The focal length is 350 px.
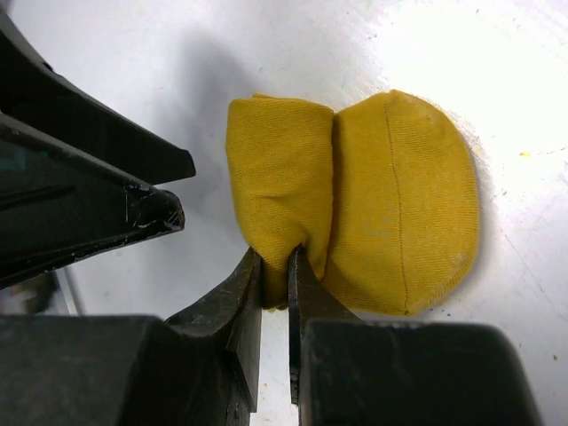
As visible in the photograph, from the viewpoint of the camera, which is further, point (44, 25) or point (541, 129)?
point (44, 25)

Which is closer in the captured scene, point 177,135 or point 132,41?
point 177,135

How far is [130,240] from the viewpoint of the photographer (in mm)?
119

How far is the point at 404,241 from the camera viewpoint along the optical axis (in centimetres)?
12.5

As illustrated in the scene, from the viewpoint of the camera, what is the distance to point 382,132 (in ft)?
0.425

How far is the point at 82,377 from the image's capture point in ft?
0.099

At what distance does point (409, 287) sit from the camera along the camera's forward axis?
0.124m

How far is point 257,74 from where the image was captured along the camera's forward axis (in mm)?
178

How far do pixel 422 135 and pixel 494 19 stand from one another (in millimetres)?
44

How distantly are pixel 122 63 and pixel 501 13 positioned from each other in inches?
9.71

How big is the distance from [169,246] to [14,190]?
0.126 metres

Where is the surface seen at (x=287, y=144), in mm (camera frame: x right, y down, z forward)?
(-2, -25, 130)

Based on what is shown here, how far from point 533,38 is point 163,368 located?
13.6 cm

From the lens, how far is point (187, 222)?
213 millimetres

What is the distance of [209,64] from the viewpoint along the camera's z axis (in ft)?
0.657

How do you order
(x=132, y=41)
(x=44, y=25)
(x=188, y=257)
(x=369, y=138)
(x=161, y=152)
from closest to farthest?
1. (x=369, y=138)
2. (x=161, y=152)
3. (x=188, y=257)
4. (x=132, y=41)
5. (x=44, y=25)

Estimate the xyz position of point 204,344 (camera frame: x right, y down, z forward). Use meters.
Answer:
(-0.011, 0.017, 0.043)

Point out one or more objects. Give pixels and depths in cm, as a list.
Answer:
- mustard sock (355,204): 13.6 cm
